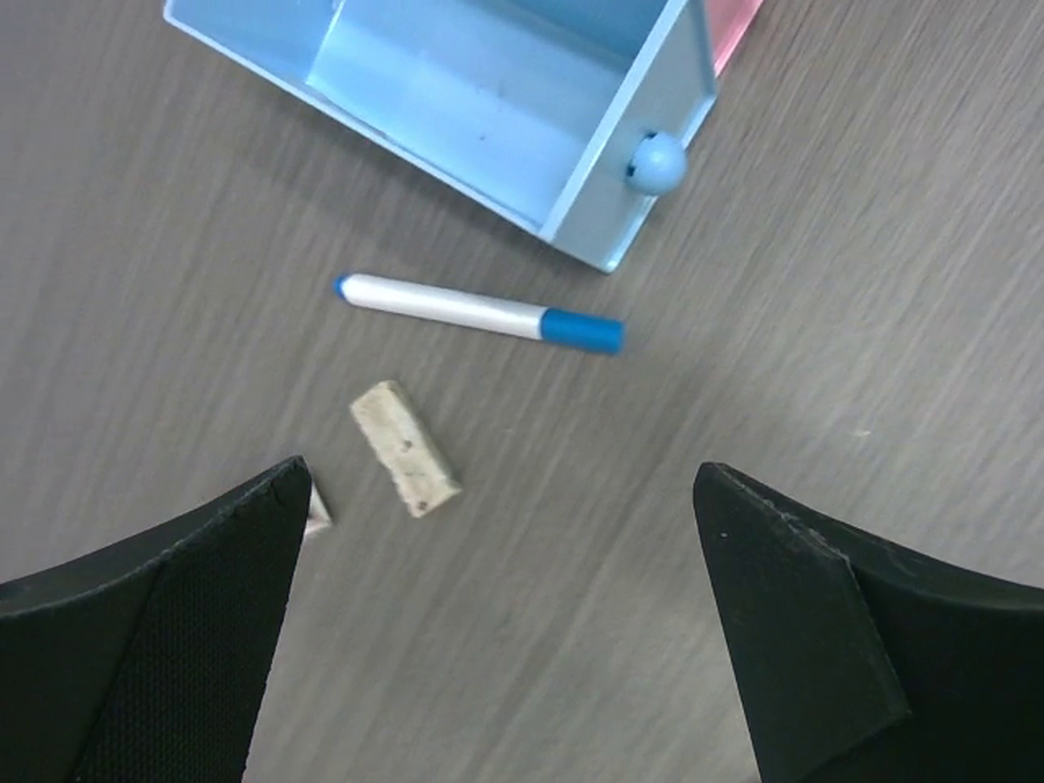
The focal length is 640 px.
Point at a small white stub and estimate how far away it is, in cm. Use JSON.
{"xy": [403, 447], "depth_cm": 25.4}
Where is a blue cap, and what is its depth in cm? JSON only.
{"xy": [563, 327], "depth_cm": 23.4}
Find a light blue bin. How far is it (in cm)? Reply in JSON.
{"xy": [557, 110], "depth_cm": 24.2}
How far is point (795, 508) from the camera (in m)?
0.111
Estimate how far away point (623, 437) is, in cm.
23.9
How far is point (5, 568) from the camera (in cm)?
34.3
